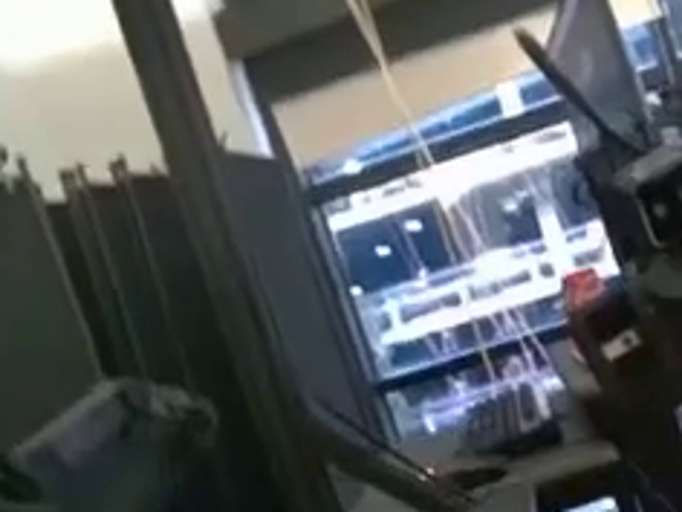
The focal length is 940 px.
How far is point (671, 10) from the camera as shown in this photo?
3.471 m

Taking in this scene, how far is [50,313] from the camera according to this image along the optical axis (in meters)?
2.551

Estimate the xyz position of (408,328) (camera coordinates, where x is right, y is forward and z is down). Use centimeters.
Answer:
(26.9, 364.8, 27.7)

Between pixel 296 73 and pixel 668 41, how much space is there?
1.410m

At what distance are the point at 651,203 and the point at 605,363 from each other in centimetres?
11.6

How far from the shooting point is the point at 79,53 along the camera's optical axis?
3198 mm

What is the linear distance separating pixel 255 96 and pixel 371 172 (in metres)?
0.517

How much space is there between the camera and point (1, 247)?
2.520m

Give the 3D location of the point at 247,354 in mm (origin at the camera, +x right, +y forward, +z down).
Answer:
(-72, 806, 82)

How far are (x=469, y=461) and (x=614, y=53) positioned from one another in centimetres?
53.3

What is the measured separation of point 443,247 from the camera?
3599 mm

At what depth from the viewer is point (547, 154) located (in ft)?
11.337

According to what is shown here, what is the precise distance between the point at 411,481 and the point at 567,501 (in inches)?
14.90

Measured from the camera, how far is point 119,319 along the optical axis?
2.732m

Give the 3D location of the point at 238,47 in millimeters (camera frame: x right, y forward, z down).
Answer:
(-342, 3750, -755)

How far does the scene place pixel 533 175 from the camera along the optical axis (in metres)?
3.477

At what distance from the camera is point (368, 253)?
369.8cm
